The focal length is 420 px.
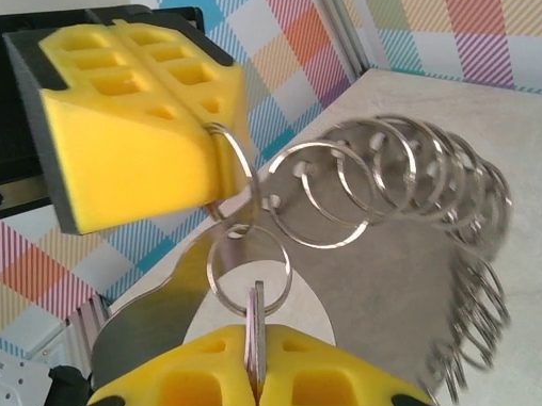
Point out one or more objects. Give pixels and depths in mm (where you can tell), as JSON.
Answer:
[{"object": "thin metal strip", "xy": [256, 324], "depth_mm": 78}, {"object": "keyring", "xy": [382, 175]}]

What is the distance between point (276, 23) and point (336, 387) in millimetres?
821

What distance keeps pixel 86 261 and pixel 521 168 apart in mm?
722

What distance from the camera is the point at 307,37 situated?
2.780 ft

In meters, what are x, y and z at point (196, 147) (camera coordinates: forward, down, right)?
(0.083, -0.011, -0.015)

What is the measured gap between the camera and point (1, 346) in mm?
758

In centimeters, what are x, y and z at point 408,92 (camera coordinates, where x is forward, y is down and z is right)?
(76.1, -20.0, 24.6)

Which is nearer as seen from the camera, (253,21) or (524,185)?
(524,185)

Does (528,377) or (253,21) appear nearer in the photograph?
(528,377)

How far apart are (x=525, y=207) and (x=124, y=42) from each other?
51.9cm

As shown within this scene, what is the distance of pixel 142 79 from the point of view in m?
0.10

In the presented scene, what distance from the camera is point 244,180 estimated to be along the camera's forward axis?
0.293 ft

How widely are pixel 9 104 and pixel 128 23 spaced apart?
0.04 metres

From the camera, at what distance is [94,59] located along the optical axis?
101 mm

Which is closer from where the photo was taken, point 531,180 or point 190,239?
point 531,180

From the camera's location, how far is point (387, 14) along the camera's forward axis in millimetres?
755

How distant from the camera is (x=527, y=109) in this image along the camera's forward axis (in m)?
0.60

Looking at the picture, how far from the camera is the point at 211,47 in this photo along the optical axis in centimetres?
11.9
